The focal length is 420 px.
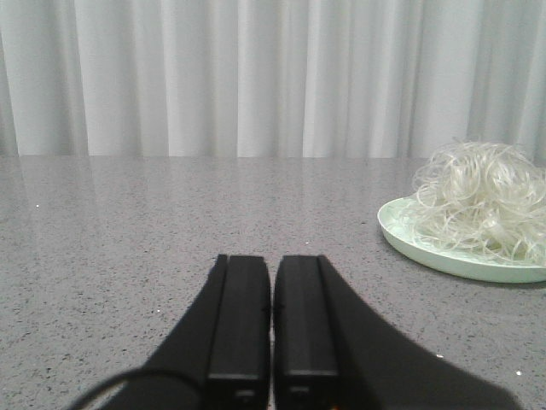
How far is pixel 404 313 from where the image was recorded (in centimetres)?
30.3

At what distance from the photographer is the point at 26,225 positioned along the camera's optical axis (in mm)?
472

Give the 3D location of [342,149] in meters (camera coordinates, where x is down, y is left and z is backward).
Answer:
(-0.072, -0.134, -0.812)

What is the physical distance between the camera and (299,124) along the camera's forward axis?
0.792 metres

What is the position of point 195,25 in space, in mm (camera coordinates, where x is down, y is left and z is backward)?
(-283, 137, -740)

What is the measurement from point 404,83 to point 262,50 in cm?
26.8

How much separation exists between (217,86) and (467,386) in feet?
2.501

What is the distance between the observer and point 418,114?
80.2 centimetres

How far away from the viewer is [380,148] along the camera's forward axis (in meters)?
0.793

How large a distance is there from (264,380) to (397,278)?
30.2 cm

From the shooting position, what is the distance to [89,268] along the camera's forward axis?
1.216 ft

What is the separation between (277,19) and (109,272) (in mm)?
546

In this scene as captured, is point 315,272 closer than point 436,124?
Yes

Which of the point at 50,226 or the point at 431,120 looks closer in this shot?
the point at 50,226

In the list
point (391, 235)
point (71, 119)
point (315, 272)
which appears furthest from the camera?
point (71, 119)

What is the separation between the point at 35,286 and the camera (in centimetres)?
34.2

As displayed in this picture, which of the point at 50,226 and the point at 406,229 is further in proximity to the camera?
the point at 50,226

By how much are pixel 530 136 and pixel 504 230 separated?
1.715ft

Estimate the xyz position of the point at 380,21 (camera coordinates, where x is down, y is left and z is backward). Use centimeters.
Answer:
(-28.4, -18.5, -72.9)

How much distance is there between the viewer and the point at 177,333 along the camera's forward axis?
3.12 inches

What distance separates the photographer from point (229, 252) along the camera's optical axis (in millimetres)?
399

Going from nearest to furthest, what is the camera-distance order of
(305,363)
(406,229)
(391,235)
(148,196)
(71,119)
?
1. (305,363)
2. (391,235)
3. (406,229)
4. (148,196)
5. (71,119)

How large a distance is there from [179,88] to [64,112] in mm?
236
